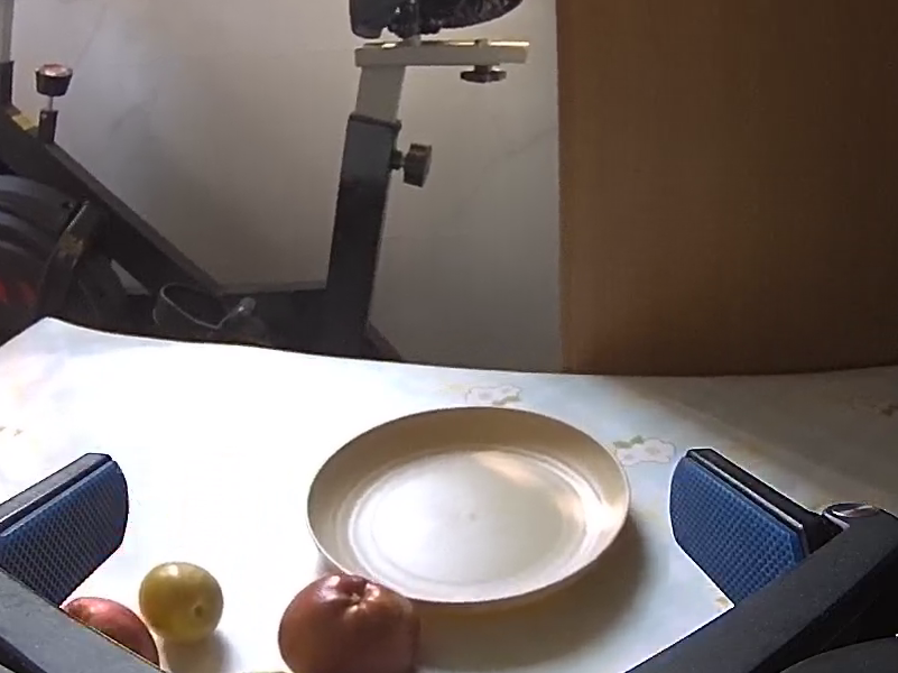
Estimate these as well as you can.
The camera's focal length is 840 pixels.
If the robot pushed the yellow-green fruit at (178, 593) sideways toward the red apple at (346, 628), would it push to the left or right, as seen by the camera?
right

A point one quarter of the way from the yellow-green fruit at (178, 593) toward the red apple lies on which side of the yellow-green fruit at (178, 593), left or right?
right

